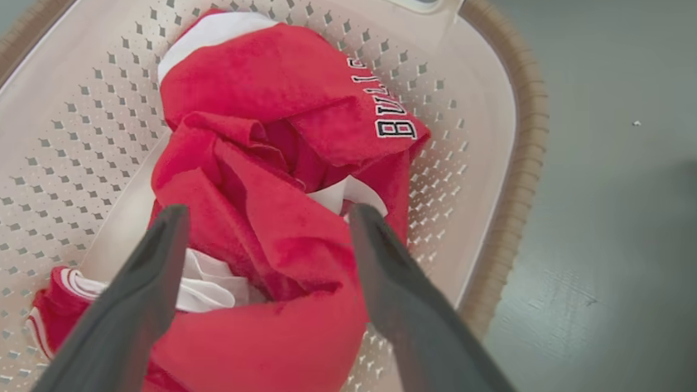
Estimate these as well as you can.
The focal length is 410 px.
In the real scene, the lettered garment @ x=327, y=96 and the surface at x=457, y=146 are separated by 7.1 cm, point to point.
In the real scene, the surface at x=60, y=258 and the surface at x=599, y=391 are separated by 37.7 cm, point to point.
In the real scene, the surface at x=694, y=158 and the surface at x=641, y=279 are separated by 11.0 cm, point to point.
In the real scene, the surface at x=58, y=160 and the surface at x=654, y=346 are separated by 41.4 cm, point to point.
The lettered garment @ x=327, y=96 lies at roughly 20.6 cm from the camera.
